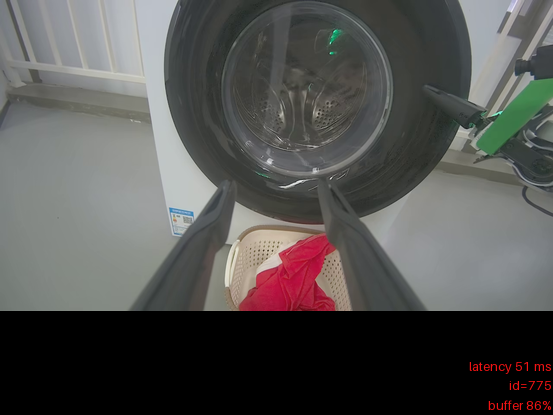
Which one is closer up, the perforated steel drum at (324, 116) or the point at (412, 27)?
the point at (412, 27)
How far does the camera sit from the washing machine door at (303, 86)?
40.9cm
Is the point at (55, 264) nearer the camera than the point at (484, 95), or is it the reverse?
the point at (55, 264)
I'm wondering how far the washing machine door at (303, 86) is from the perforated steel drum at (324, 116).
7.7cm
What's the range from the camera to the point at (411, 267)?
63.4cm
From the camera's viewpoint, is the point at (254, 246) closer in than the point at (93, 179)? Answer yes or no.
yes
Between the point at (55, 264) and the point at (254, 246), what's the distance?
51.1cm
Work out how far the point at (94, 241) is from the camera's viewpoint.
57.7cm
